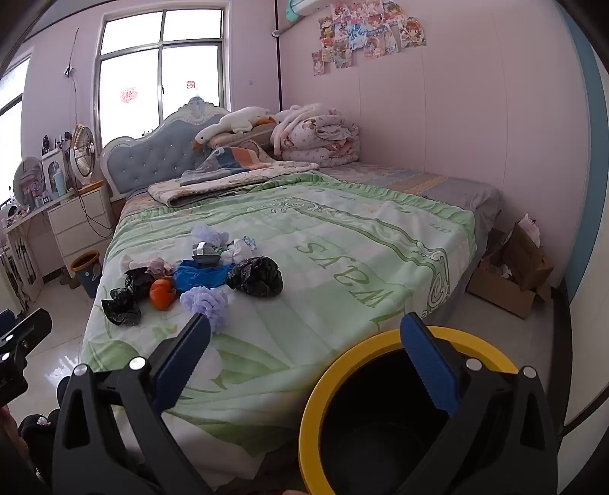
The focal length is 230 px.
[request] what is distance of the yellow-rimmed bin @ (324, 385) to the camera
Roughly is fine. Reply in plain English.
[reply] Roughly 21 cm from the viewpoint.
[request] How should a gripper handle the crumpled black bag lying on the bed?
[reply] The gripper should pinch a gathered fold of the bag and lift it gently to avoid tearing it.
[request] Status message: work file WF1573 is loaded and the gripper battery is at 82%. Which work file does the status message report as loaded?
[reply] The status message reports that work file WF1573 is loaded.
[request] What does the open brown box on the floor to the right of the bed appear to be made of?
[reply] Cardboard
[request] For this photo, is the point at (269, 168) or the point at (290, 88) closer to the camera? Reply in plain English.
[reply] The point at (269, 168) is the nearer one.
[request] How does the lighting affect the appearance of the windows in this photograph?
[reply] Bright daylight overexposes the windows, so the view outside appears almost entirely white.
